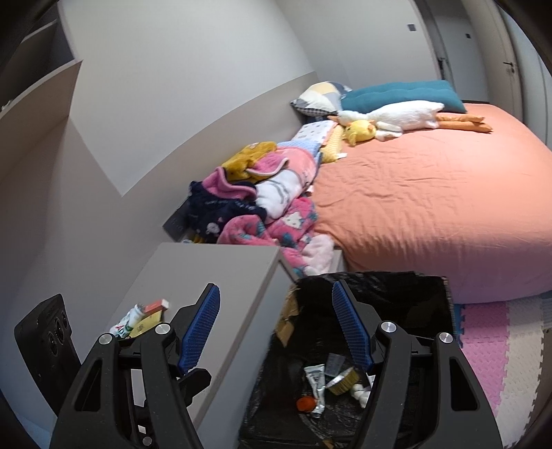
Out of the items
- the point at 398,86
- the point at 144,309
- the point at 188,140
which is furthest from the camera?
the point at 398,86

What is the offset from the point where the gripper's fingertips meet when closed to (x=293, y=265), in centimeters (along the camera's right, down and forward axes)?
(4.2, 5.0, 41.4)

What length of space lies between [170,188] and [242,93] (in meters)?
0.731

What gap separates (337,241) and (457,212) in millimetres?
479

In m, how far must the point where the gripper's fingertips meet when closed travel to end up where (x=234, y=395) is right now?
0.284

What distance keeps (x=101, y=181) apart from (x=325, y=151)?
3.650 feet

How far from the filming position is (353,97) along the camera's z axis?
4.655ft

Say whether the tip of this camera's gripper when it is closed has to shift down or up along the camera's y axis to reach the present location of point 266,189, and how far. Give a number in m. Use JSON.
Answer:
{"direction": "up", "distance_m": 0.193}

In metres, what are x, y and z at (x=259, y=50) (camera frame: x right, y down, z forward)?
(-0.126, -1.344, 1.137)

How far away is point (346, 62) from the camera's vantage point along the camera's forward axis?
5.963 ft

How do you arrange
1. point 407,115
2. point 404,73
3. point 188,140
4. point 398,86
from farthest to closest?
point 404,73 → point 398,86 → point 407,115 → point 188,140

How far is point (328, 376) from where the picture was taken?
41.7 cm

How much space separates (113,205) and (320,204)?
2.612 feet

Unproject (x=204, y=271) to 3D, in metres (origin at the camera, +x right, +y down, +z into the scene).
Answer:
(-0.162, 0.087, 0.448)

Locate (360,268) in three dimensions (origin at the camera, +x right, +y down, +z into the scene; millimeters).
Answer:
(316, 138, 749)

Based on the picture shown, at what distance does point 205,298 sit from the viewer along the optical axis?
0.328 ft

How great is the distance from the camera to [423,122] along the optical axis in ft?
3.103

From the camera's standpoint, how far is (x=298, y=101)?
1.478 metres

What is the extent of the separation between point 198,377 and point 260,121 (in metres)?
1.297

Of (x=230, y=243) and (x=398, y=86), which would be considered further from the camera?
(x=398, y=86)

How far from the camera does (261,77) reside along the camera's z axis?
115.9cm

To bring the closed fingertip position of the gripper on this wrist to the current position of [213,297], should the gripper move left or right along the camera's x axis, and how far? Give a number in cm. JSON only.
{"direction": "left", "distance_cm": 3.5}

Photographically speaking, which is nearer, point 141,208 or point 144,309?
point 144,309

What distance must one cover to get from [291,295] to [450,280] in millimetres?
623

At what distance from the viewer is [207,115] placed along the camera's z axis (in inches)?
32.61

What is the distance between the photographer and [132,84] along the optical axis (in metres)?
0.502

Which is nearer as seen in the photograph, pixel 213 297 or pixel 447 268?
pixel 213 297
